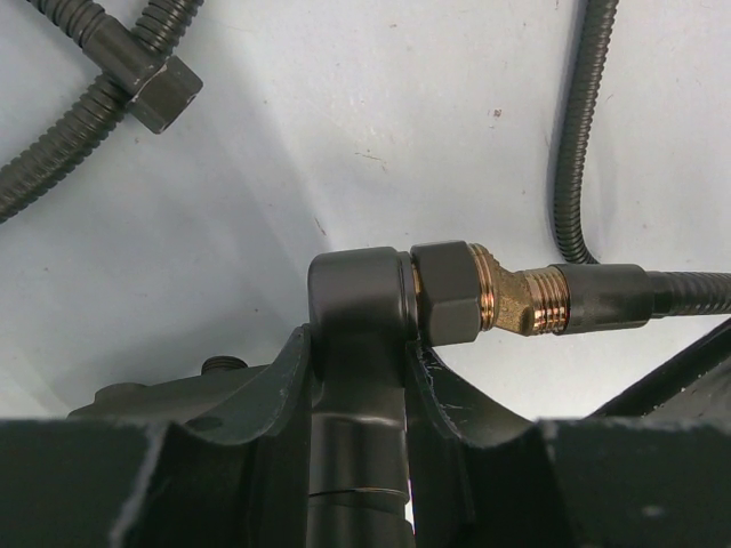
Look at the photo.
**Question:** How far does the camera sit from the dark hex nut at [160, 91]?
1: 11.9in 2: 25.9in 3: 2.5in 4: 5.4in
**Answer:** 4

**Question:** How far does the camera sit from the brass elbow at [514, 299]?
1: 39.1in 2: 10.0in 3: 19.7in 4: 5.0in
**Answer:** 4

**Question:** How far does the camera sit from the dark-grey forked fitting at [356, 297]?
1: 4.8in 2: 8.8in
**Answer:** 1

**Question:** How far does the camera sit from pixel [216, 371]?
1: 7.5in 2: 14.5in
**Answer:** 1

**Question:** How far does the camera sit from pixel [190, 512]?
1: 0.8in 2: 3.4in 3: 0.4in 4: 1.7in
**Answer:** 4

